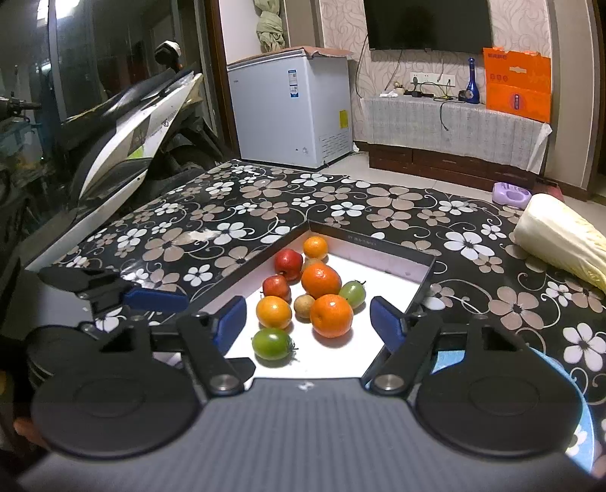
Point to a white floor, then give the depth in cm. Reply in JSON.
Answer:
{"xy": [384, 287], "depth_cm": 30.1}

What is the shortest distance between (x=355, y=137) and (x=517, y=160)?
53.65 inches

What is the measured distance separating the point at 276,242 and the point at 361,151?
7.033 ft

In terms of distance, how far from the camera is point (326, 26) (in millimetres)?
1892

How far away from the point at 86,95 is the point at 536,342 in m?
2.429

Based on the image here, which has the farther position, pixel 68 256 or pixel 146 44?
pixel 146 44

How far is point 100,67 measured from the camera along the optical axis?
157.8 cm

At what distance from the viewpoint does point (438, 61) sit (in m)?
1.569

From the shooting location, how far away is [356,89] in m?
2.068

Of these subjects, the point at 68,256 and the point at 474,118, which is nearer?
the point at 68,256

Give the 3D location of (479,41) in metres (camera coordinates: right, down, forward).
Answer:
(1.135, -1.267, 1.273)

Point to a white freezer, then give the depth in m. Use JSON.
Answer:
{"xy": [288, 110], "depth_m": 1.831}

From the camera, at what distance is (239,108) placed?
81.93 inches

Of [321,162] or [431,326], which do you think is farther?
[321,162]

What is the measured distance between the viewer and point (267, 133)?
205.2cm

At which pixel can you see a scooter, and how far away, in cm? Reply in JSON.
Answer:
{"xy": [124, 125], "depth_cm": 89.9}

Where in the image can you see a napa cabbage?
[564,242]

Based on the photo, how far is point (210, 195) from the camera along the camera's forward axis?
0.603 m

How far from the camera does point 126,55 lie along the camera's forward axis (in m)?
1.730

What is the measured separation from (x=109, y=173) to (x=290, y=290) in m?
1.022

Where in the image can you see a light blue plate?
(447,359)

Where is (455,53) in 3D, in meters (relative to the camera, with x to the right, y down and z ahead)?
(1.019, -1.238, 1.457)
